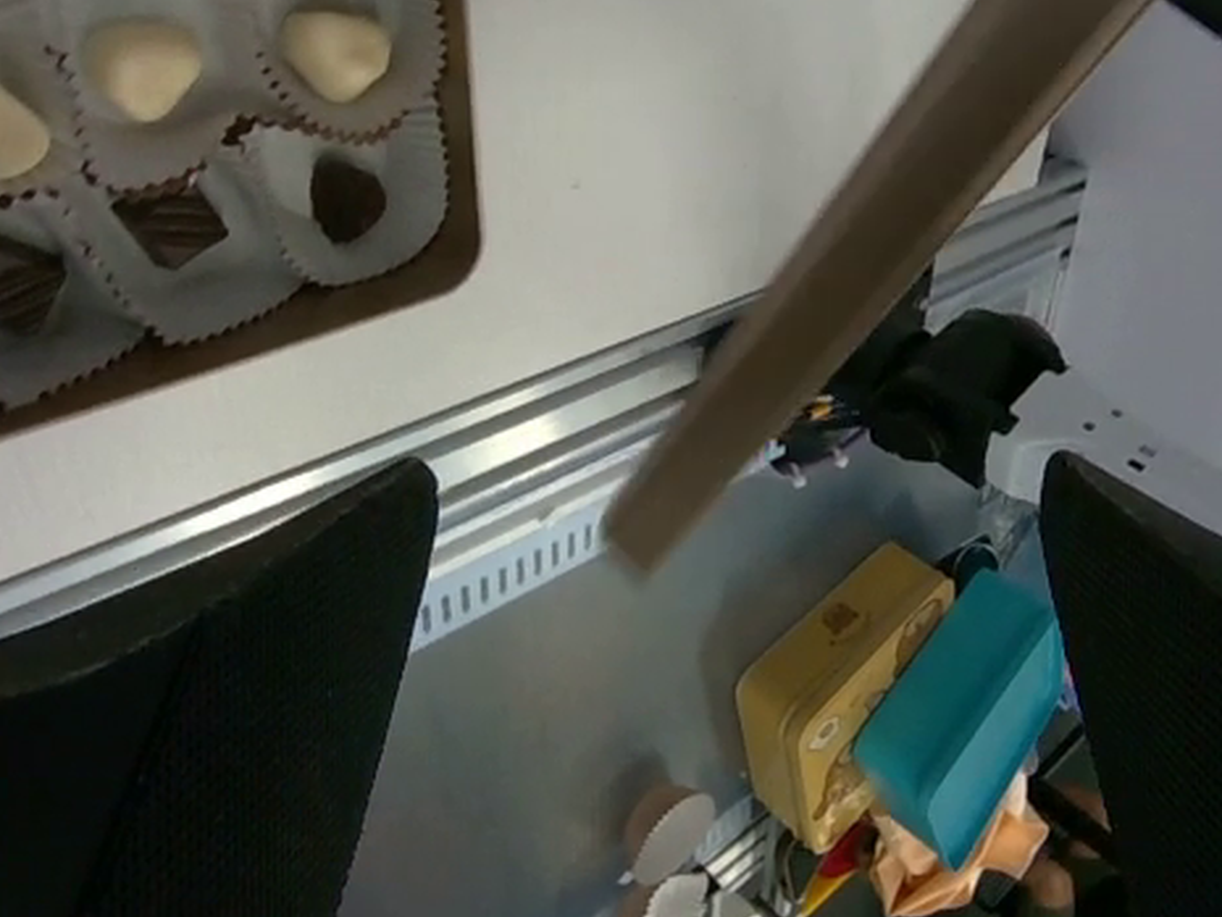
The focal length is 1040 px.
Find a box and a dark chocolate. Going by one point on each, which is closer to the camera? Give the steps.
Box: pixel (813, 689), depth ≈ 73.8 cm
Dark chocolate: pixel (1, 282), depth ≈ 31.0 cm
Depths: 31.0 < 73.8
Answer: dark chocolate
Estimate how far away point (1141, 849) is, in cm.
10.9
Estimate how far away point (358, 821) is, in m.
0.120
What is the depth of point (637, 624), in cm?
64.7
